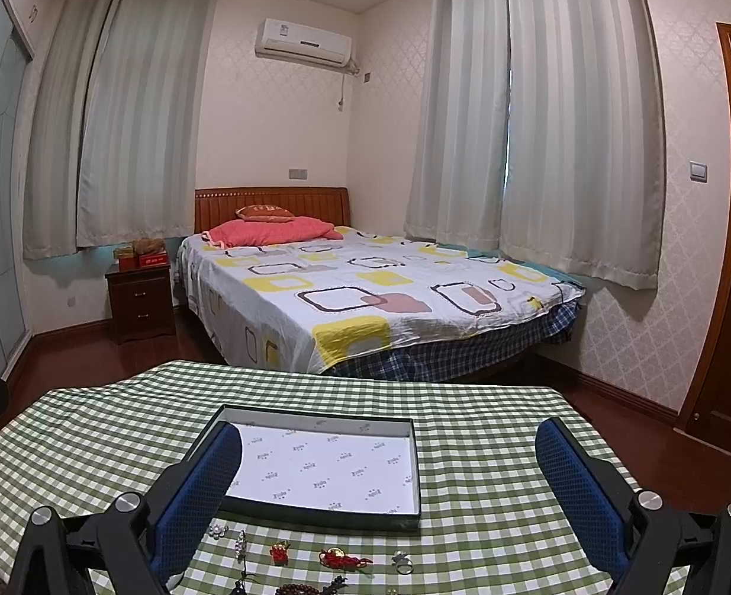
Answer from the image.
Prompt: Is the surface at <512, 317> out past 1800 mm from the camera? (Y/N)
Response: N

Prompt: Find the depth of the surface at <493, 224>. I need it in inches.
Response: 78.5 in

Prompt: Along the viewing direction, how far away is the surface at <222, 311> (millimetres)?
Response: 1452 mm

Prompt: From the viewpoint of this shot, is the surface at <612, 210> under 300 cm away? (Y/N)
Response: Y

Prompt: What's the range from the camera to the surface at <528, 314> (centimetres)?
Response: 135.3 cm

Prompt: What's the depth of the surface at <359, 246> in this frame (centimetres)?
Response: 229.1 cm

